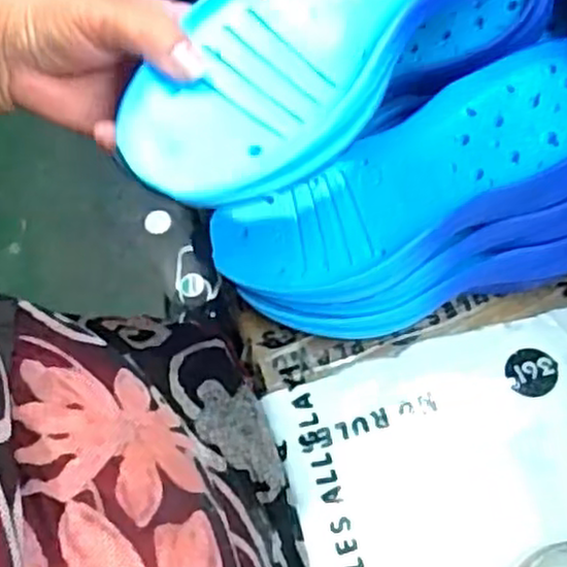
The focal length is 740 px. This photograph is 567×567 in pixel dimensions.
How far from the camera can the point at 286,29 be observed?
33.9 centimetres

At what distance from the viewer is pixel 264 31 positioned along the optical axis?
33.8 centimetres

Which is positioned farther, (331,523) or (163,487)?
(331,523)

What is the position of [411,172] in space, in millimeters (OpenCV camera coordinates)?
(74, -63, 425)

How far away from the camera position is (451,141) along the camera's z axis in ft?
1.36

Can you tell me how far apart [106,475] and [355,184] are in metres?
0.23

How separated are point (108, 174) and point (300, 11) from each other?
3.510ft

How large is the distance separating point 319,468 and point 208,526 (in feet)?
0.47

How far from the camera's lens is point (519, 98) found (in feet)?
1.32

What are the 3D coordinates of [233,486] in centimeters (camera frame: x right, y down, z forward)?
(-2.9, 12.0, 43.0)

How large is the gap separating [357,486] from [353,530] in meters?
0.03

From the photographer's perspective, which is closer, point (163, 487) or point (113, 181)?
point (163, 487)

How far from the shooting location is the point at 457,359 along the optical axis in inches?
18.98

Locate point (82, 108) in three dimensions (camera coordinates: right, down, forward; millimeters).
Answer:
(-99, -86, 364)

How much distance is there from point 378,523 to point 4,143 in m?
1.13

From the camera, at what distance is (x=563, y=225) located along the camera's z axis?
41.7 centimetres

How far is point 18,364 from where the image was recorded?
33.1 centimetres

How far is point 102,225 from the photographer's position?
1317 mm

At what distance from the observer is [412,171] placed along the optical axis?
424mm

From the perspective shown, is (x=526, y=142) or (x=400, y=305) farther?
(x=400, y=305)

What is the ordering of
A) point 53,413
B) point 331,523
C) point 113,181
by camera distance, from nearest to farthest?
point 53,413
point 331,523
point 113,181

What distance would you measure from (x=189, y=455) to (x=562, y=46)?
0.28 m

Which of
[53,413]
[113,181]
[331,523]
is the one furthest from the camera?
[113,181]
